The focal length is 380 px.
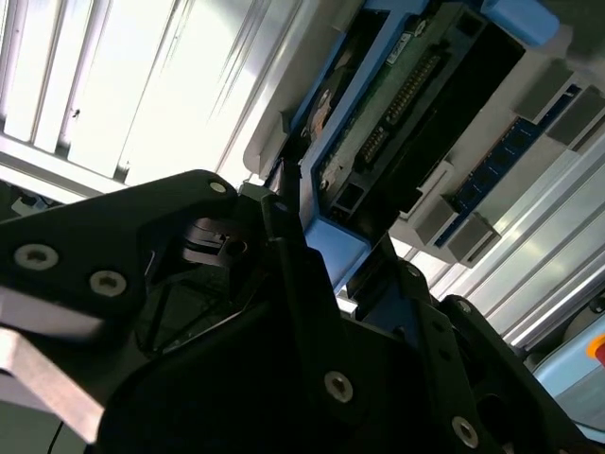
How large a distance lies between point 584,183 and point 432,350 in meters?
0.302

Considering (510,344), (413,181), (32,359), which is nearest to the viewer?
(32,359)

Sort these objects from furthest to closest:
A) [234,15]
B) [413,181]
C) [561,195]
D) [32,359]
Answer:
[561,195] > [234,15] > [413,181] > [32,359]

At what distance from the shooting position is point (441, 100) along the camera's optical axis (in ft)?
0.343

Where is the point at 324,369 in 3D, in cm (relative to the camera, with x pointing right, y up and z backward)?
(0.4, -2.7, -6.8)

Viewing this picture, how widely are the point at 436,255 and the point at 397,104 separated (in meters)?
0.233

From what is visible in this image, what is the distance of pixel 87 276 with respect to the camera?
2.65 inches

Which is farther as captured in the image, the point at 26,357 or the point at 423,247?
the point at 423,247

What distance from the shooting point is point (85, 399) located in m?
0.060

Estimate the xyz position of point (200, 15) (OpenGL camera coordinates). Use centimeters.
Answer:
(-6.0, 12.4, -22.1)

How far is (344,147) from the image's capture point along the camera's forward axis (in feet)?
0.432

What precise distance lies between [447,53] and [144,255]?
0.094 m

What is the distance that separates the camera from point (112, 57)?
229 millimetres

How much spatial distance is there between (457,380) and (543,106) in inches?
8.69

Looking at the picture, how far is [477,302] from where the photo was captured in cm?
36.6

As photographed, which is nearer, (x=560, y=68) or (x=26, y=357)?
(x=26, y=357)

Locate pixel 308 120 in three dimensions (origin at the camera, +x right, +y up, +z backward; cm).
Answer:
(0.4, 5.6, -20.4)

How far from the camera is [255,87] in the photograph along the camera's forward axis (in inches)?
9.65

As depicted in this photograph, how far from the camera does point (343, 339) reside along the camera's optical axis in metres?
0.077

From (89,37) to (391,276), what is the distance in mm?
226

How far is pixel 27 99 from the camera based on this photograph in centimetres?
23.8

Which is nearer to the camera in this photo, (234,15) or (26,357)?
(26,357)

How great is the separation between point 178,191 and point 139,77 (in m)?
0.175
